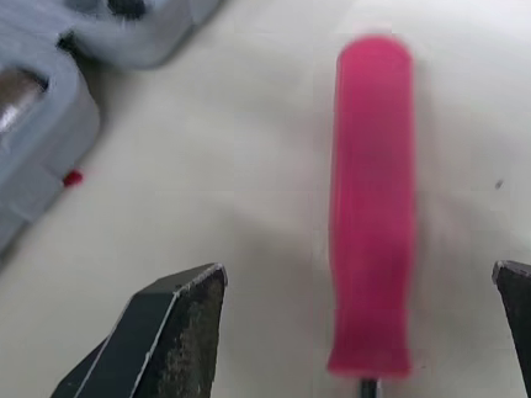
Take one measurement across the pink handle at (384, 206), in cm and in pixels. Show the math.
Real span ≈ 1.9 cm
Edge pixels: (331, 205), (416, 207)
Span in pixels = √((416 - 331)² + (207 - 205)²) = 85 px
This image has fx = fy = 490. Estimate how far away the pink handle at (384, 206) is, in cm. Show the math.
Depth = focal length · real span / span in pixels = 490 · 1.9 / 85 = 11.0 cm
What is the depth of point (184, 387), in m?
0.07
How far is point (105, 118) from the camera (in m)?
0.14
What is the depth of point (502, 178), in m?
0.12
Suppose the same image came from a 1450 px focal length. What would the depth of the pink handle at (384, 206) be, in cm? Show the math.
Depth = focal length · real span / span in pixels = 1450 · 1.9 / 85 = 32.4 cm
